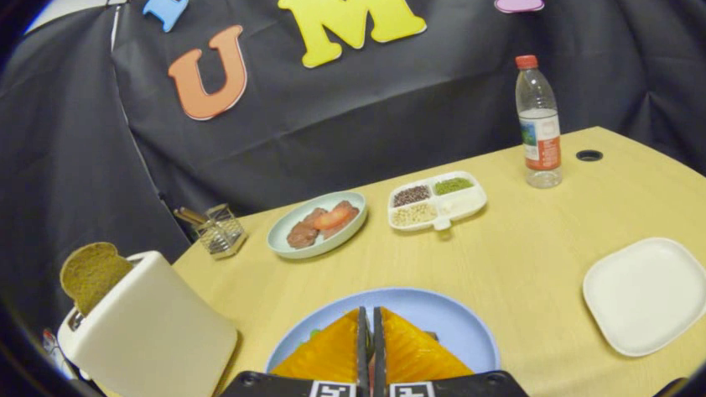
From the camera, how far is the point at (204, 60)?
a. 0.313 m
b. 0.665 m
b.
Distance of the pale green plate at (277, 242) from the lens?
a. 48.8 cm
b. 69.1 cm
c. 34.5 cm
a.
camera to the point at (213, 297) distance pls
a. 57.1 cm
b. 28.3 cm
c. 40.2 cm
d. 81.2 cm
c.
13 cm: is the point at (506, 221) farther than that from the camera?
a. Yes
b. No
a.
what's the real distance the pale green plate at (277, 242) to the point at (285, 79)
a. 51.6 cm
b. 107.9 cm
a.
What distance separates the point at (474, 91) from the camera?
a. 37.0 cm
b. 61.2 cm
b.
